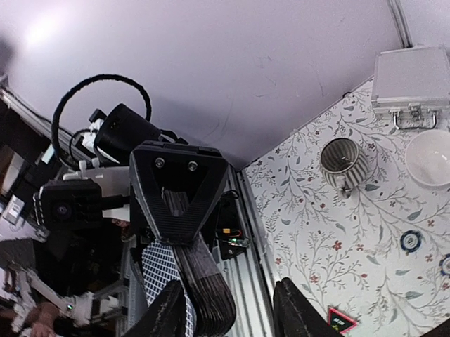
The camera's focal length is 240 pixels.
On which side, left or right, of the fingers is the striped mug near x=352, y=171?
right
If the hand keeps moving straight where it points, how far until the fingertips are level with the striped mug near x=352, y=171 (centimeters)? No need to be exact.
around 29 centimeters
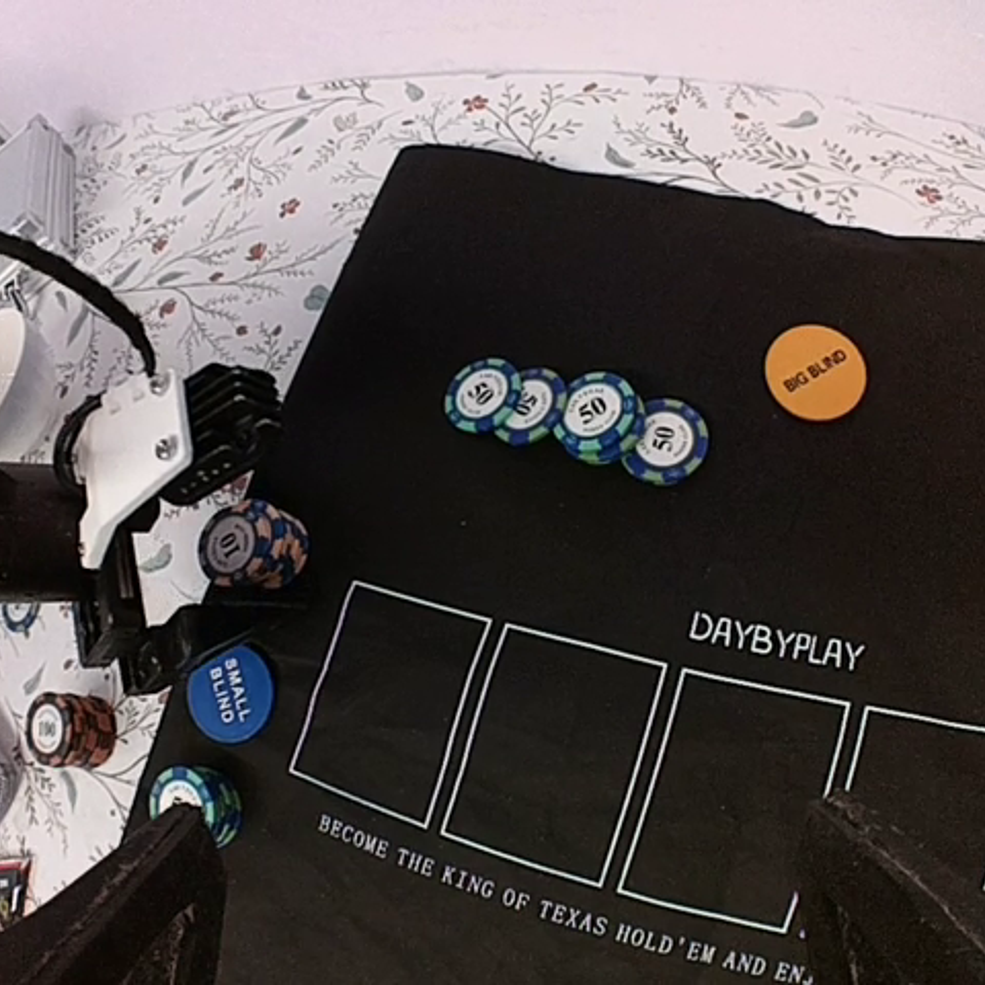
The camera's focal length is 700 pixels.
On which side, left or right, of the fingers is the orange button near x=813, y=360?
right
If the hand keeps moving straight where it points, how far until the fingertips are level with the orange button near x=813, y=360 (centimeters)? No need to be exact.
around 23 centimeters
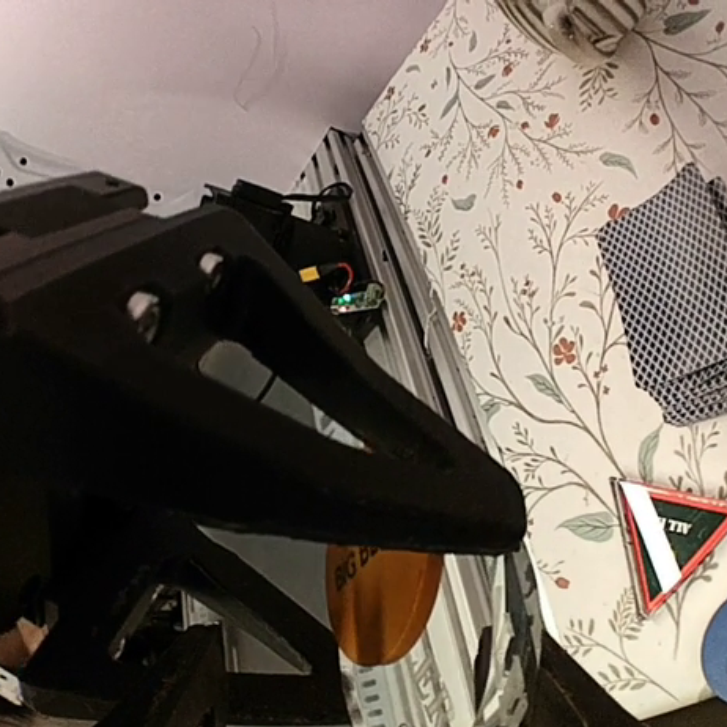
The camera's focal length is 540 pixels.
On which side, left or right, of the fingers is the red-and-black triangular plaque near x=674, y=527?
right
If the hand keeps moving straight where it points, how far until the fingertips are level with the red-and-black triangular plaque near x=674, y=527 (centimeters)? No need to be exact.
around 9 centimeters
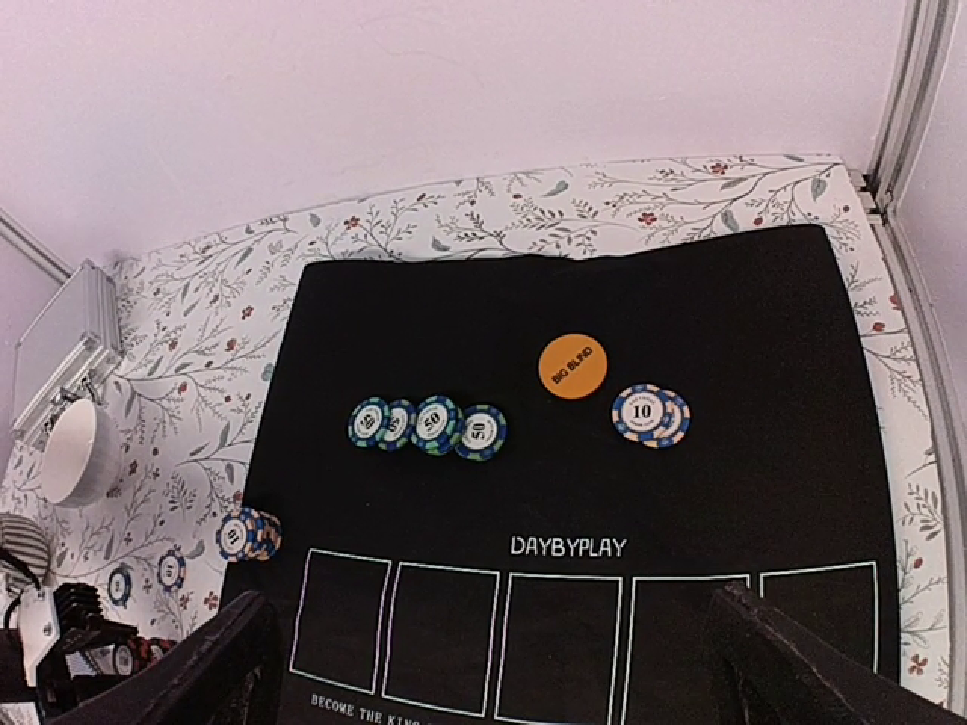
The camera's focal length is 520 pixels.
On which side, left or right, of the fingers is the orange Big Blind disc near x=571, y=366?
right
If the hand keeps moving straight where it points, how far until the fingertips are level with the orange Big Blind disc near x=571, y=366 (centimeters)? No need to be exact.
around 26 centimeters
